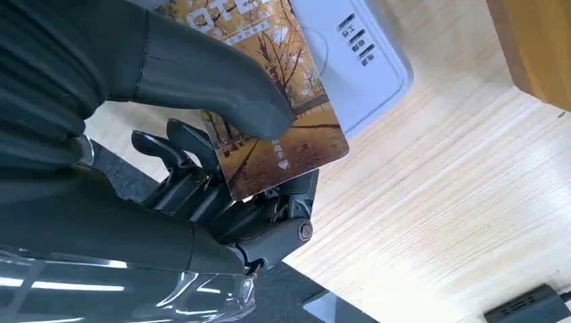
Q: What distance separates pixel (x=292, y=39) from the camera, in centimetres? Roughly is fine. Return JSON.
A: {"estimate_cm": 12}
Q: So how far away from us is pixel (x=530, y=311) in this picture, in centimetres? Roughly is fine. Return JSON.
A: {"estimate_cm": 29}
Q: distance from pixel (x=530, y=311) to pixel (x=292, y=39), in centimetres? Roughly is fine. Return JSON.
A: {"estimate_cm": 35}
